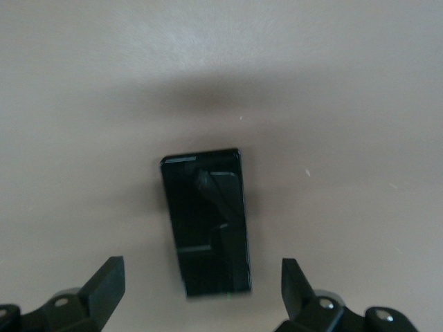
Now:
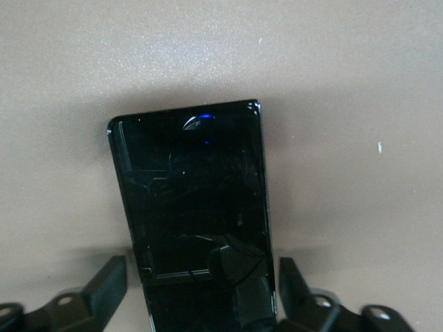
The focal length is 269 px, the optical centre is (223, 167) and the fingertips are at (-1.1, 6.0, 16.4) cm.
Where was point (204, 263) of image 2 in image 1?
[206, 239]
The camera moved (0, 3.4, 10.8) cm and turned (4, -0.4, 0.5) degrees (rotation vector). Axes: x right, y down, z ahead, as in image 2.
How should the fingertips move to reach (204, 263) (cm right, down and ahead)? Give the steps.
In image 1: (206, 239)
Lens distortion: small
Without the rotation = (206, 239) rotated by (-4, 0.4, -0.5) degrees = (208, 260)
Parallax in x = 208 - 204 = 4 px, too small to triangulate
Depth: about 13.6 cm
Right of the camera = (x - centre x) * depth / focal length = (204 - 223) * 13.6 / 269 = -1.0 cm
Down from the camera = (y - centre y) * depth / focal length = (263 - 167) * 13.6 / 269 = 4.9 cm
From the fingertips = (right, down, depth) - fingertips = (-1.0, 4.9, 13.6) - (-1.1, 6.0, 16.4) = (0.1, -1.1, -2.8) cm
Would closing now pinch that exact spot? maybe
